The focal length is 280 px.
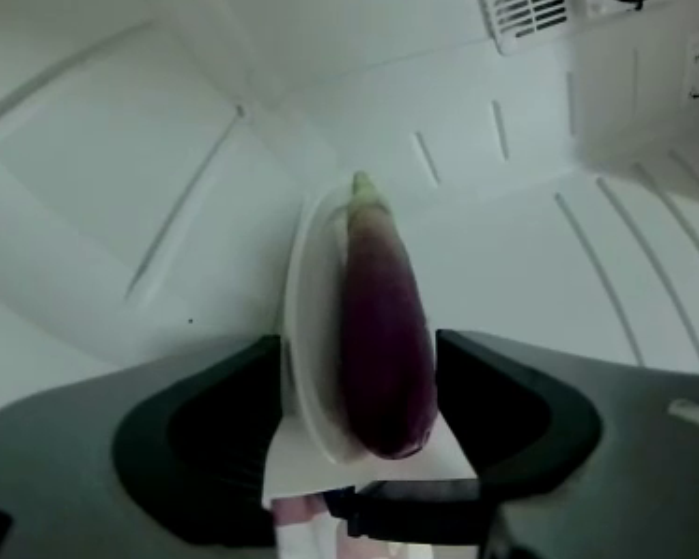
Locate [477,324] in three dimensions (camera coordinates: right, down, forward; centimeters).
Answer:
(9.7, 3.7, 21.1)

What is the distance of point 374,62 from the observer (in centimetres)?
14.5

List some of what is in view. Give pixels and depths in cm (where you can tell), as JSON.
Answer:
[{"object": "purple eggplant", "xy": [382, 328]}, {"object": "fridge", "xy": [124, 157], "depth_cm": 8.1}, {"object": "small white plate", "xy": [309, 309]}]

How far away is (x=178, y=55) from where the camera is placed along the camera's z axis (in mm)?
100

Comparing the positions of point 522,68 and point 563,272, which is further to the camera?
point 563,272

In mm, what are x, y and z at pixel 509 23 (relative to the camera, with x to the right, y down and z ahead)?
(104, -154, 114)

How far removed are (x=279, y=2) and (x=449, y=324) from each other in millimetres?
255

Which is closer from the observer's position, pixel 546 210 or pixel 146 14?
pixel 146 14

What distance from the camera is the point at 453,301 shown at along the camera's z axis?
0.747 ft

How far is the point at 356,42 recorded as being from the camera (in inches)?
5.24

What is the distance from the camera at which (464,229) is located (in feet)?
0.796

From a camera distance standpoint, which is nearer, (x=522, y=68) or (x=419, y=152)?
(x=522, y=68)

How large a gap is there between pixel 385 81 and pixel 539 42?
11.2 cm

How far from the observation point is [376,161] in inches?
8.42

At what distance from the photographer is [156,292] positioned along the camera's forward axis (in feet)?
0.295

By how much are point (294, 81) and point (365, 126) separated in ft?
0.203

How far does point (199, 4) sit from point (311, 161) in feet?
0.420

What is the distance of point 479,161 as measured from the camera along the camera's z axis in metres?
0.212
